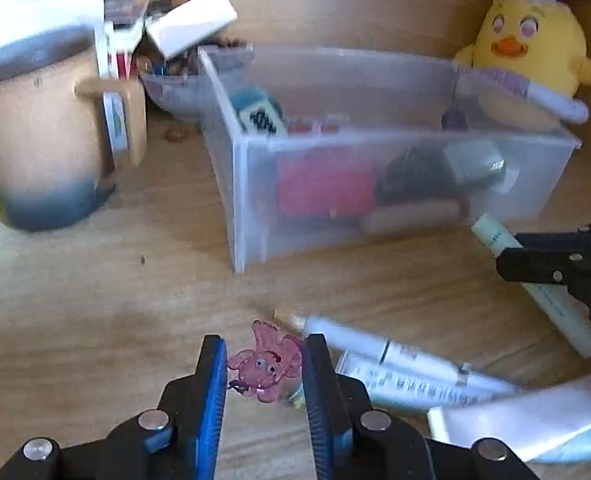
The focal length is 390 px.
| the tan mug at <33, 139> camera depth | 6.5 in |
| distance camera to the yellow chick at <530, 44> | 12.8 in |
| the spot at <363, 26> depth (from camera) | 15.6 in |
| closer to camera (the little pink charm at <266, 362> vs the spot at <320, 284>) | the little pink charm at <266, 362> |
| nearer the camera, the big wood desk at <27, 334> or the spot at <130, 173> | the big wood desk at <27, 334> |
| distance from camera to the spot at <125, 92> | 6.8 in |
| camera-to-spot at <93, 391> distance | 5.6 in |
